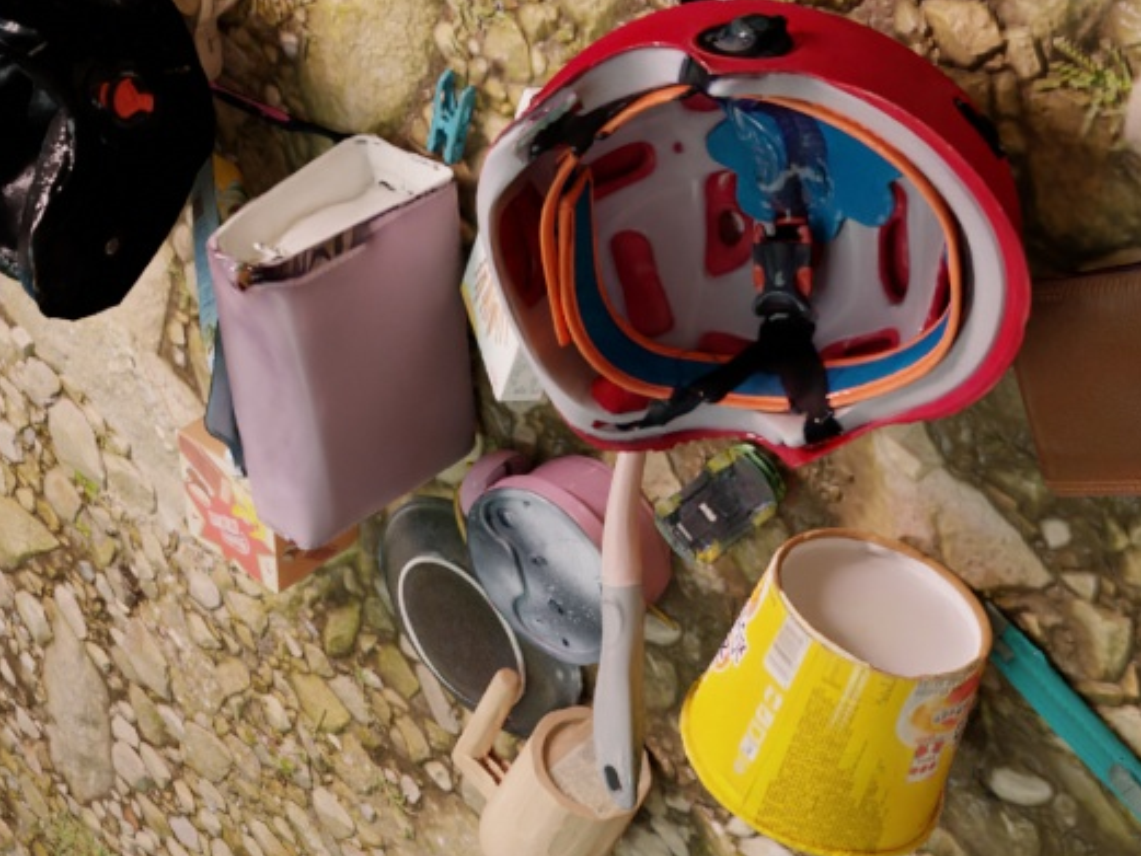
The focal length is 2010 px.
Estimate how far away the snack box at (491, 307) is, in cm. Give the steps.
Endpoints: (473, 236), (531, 408)
Real size ≈ 9.6 cm
Size in pixels = √((531 - 473)² + (408 - 236)²) = 182 px
Depth = focal length · real size / size in pixels = 2010 · 9.6 / 182 = 106.0 cm
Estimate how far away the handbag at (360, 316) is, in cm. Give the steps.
Endpoints: (333, 143), (383, 509)
Real size ≈ 21.3 cm
Size in pixels = √((383 - 333)² + (509 - 143)²) = 369 px
Depth = focal length · real size / size in pixels = 2010 · 21.3 / 369 = 116.0 cm
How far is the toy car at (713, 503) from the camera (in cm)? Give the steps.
Endpoints: (669, 543), (777, 460)
Real size ≈ 7.2 cm
Size in pixels = √((777 - 669)² + (543 - 460)²) = 136 px
Depth = focal length · real size / size in pixels = 2010 · 7.2 / 136 = 106.4 cm
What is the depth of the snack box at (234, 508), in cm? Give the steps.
Endpoints: (177, 431), (345, 549)
Real size ≈ 13.9 cm
Size in pixels = √((345 - 177)² + (549 - 431)²) = 205 px
Depth = focal length · real size / size in pixels = 2010 · 13.9 / 205 = 136.3 cm
